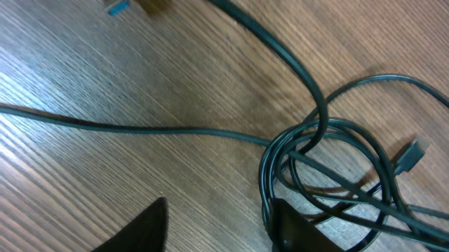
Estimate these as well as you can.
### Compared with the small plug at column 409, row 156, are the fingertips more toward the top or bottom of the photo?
bottom

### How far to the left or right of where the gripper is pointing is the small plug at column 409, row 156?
11.4 centimeters right

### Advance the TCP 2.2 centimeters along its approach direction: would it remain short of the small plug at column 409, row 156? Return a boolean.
true

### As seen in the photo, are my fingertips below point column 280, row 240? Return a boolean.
false

